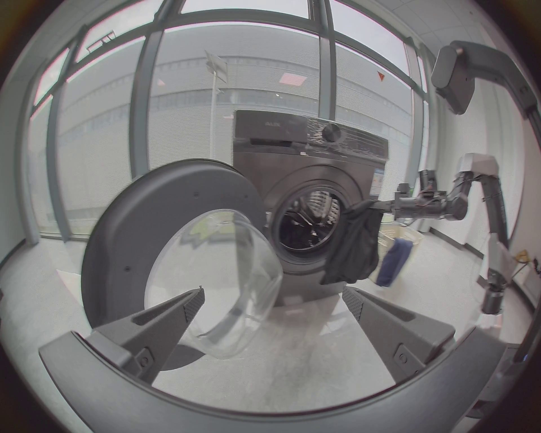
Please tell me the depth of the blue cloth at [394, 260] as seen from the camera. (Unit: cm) Measured from the camera, the blue cloth at [394, 260] is 65.9 cm away.
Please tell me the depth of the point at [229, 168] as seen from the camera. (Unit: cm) Measured from the camera, the point at [229, 168] is 25.3 cm away.
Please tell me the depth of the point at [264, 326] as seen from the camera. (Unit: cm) Measured from the camera, the point at [264, 326] is 58.6 cm away.
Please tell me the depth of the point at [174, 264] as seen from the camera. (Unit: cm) Measured from the camera, the point at [174, 264] is 18.1 cm away.
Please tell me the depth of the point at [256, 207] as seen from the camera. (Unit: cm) Measured from the camera, the point at [256, 207] is 36.0 cm away.
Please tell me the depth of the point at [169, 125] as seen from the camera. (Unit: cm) Measured from the camera, the point at [169, 125] is 89.3 cm away.
